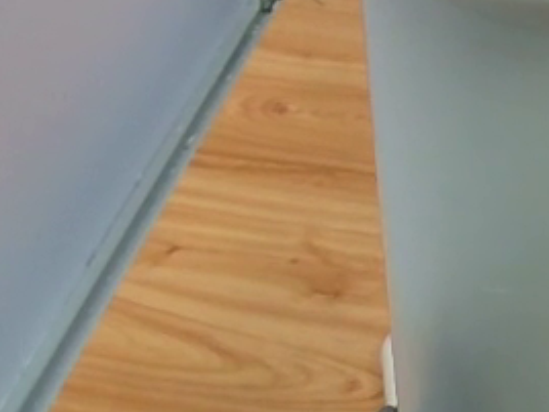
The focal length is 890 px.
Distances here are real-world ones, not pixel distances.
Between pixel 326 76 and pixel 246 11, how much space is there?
13.2cm

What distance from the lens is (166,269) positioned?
0.50 m

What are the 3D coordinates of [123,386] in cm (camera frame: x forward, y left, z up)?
(45.6, 7.1, -8.9)

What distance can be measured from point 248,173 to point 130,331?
0.12 m

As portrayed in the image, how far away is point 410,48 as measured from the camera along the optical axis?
6.9 centimetres

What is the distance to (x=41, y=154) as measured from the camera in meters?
0.52

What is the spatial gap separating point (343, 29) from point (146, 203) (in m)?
0.18

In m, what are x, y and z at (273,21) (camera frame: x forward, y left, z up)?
(0.638, -0.003, 0.123)

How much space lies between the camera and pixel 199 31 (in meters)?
0.66

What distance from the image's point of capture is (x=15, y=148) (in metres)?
0.50

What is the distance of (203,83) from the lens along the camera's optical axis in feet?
2.10

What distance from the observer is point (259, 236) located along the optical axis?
508mm

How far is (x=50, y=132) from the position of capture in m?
0.52

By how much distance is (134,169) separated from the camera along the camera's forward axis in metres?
0.59

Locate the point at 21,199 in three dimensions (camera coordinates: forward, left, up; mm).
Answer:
(508, 126, 1)

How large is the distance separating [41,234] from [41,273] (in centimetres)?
2.2

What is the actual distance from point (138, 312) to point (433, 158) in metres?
0.42

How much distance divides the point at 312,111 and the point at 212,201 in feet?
0.30
